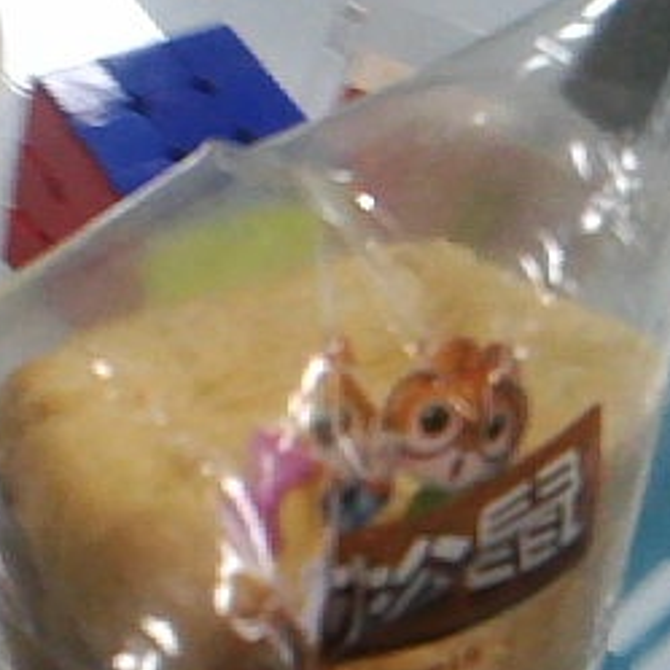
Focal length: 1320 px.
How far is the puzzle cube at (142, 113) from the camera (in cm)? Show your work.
True size ≈ 10.3 cm
Endpoints: (17, 178), (254, 56)
Size in the image = √((254 − 17)² + (178 − 56)²) = 267 px
Depth = focal length × true size ÷ size in the image = 1320 × 10.3 ÷ 267 = 50.9 cm
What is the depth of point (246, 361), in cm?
11.5
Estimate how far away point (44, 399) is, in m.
0.111
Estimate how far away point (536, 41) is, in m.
0.162
